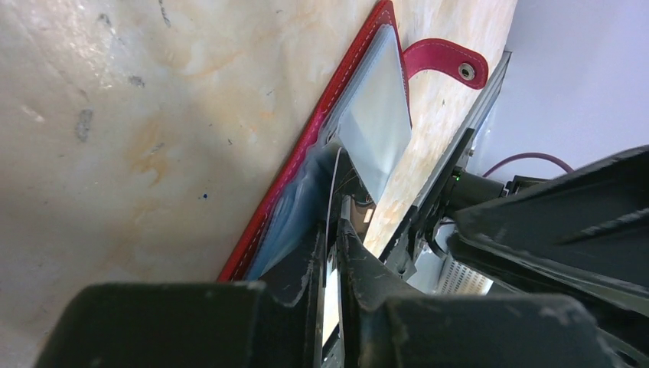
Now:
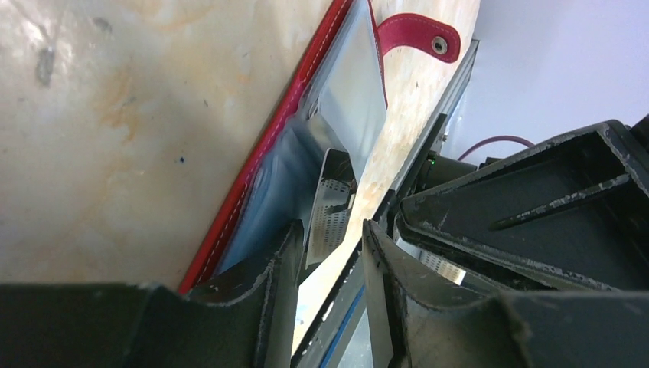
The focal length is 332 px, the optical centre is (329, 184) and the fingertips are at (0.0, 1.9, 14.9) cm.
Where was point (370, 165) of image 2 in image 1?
[392, 185]
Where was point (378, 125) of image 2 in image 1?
[401, 145]
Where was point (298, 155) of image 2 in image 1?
[319, 181]
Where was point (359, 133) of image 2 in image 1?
[379, 155]
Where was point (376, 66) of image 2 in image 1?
[401, 91]
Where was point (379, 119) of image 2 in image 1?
[402, 140]
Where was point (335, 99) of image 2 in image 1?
[356, 123]
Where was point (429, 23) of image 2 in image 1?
[457, 49]
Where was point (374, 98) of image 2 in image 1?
[397, 121]
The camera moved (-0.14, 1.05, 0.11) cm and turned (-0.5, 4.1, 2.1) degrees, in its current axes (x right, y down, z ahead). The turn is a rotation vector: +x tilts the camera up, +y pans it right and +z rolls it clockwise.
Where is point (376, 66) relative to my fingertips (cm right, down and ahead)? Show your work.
Same point in image 1: (401, 91)
Lens distortion: small
Without the rotation = (401, 91) rotated by (0.5, -4.1, -2.1) degrees = (373, 87)
Parallax in y = 87 - 66 = 21 px
Pixels from centre = 87 - 184 = -97 px
Depth = (focal length · move down - pixels from centre · move ahead) / parallax = (332 · 1.05 - (-97) · 0.11) / 21 = (348.6 - (-10.67)) / 21 = 359.27 / 21 = 17.1 cm
Right of the camera = (x - centre x) · depth / focal length = (376 - 329) · 17.1 / 332 = 2.4 cm
Down from the camera = (y - centre y) · depth / focal length = (66 - 184) · 17.1 / 332 = -6.1 cm
Offset = (right, down, depth) - fingertips = (2.4, -6.1, 17.1) - (0.0, 1.9, 14.9) = (2.4, -8.0, 2.2) cm
Between the fingers? no
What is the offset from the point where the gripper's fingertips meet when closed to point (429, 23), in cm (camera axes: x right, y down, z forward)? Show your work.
Same point in image 1: (457, 49)
Lens distortion: small
Without the rotation = (457, 49) rotated by (0.5, -4.1, -2.1) degrees = (426, 45)
Parallax in y = 45 - 23 = 22 px
Pixels from centre = 45 - 184 = -139 px
Depth = (focal length · move down - pixels from centre · move ahead) / parallax = (332 · 1.05 - (-139) · 0.11) / 22 = (348.6 - (-15.29)) / 22 = 363.89 / 22 = 16.5 cm
Right of the camera = (x - centre x) · depth / focal length = (429 - 329) · 16.5 / 332 = 5.0 cm
Down from the camera = (y - centre y) · depth / focal length = (23 - 184) · 16.5 / 332 = -8.0 cm
Offset = (right, down, depth) - fingertips = (5.0, -8.0, 16.5) - (0.0, 1.9, 14.9) = (5.0, -9.9, 1.6) cm
Between the fingers? no
